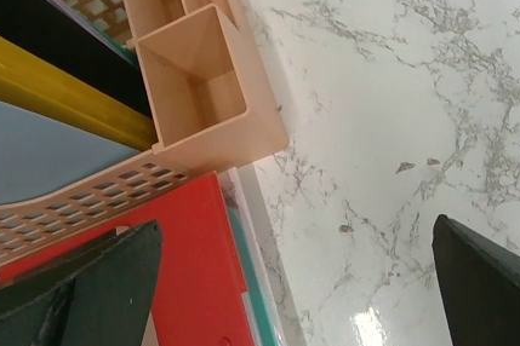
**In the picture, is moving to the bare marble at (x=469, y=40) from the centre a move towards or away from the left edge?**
away from

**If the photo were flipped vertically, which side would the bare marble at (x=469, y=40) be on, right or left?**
right

